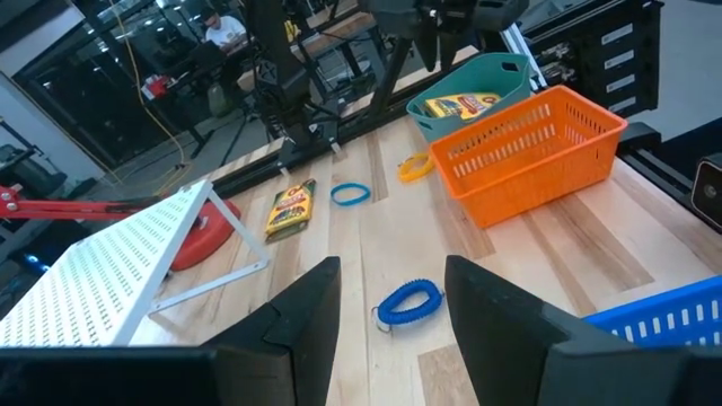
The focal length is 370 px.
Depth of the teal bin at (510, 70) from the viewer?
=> 51.5 centimeters
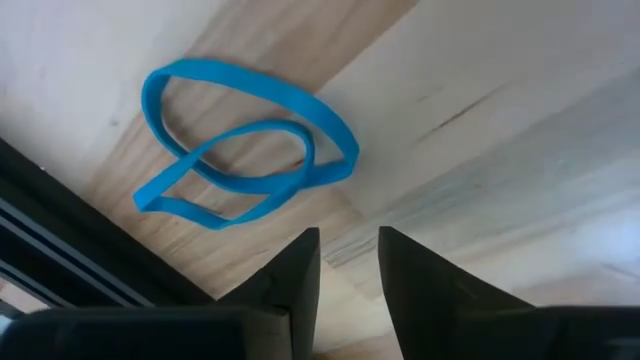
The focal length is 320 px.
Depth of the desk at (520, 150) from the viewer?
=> 8.9 centimeters
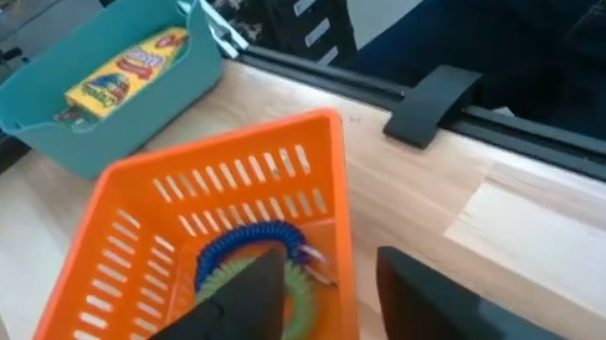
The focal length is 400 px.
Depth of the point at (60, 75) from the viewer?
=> 31.0 centimeters
